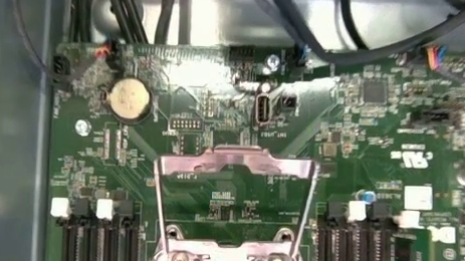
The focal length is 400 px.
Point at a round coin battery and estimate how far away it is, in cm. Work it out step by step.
Pixel: (131, 98)
Edge pixels: (113, 83), (147, 116)
Size in the image = √((147 − 113)² + (116 − 83)²) = 47 px
Physical size ≈ 2.3 cm
Distance = focal length × physical size / size in the image = 400 × 2.3 / 47 = 19.6 cm
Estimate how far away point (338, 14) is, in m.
0.22
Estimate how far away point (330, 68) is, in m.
0.20
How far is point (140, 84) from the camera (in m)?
0.20
